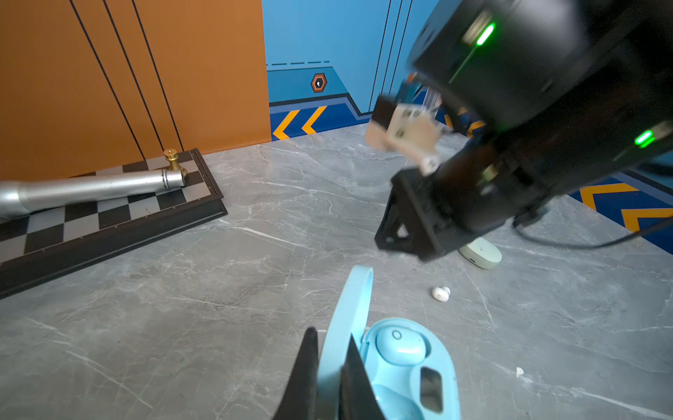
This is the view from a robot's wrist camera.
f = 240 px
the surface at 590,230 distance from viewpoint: 47 centimeters
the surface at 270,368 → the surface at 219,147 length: 47 centimeters
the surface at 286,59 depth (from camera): 53 centimeters
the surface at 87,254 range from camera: 31 centimeters
